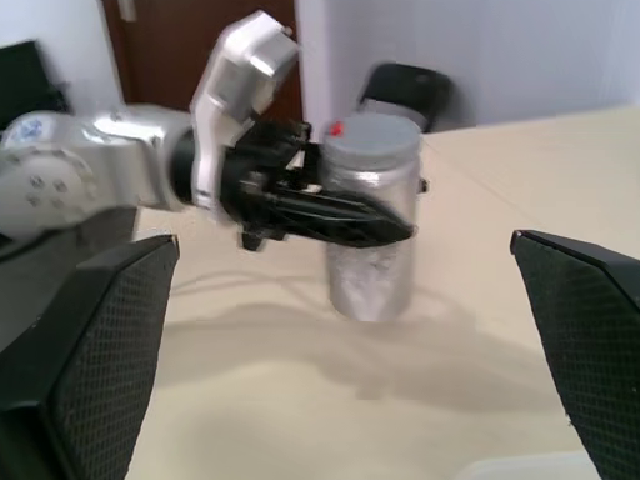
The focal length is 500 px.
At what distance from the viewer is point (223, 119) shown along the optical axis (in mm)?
255

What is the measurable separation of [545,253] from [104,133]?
0.830 ft

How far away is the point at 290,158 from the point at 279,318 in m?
0.165

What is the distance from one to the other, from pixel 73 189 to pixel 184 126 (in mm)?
75

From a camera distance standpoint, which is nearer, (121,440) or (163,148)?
(121,440)

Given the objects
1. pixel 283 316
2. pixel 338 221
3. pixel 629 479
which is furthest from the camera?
pixel 283 316

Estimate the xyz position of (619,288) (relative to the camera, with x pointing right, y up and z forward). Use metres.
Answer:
(0.043, -0.007, 0.071)

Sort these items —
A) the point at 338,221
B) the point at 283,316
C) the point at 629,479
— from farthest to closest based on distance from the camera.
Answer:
1. the point at 283,316
2. the point at 338,221
3. the point at 629,479

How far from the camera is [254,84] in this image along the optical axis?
0.242 meters

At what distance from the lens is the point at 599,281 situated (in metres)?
0.075

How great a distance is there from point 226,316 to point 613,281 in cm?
34.5

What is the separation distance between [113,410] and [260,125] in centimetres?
22.6

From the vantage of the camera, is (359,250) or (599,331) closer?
(599,331)

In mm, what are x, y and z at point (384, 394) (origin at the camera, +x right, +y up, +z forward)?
(41, -98, 319)

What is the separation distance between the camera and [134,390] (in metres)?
0.076

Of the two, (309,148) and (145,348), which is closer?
(145,348)

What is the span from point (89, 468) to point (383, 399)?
0.892 ft

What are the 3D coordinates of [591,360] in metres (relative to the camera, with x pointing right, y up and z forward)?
(0.042, -0.019, 0.078)

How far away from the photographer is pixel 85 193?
0.285m

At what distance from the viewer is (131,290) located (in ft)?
0.254

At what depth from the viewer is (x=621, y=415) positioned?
0.233 feet

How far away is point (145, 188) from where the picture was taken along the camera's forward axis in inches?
11.24

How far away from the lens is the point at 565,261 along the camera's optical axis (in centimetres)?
8.4
